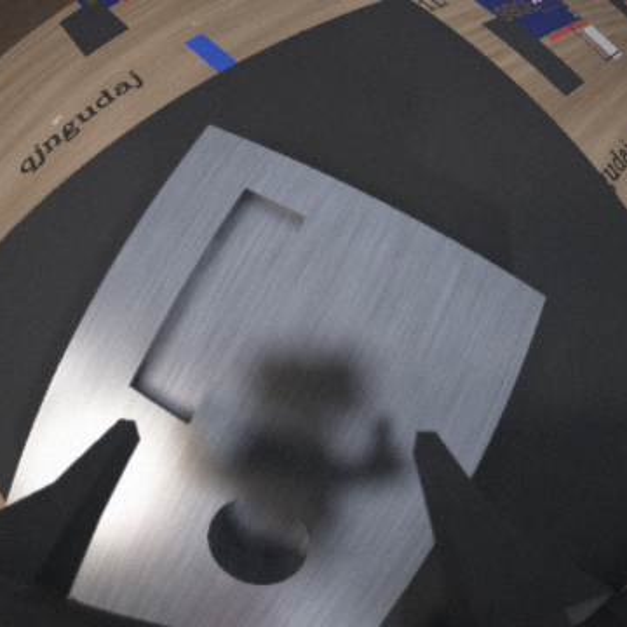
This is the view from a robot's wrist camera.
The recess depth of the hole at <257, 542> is 2 cm.
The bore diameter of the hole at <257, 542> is 3 cm.
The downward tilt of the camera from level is 80°.
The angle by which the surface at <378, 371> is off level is 0°.
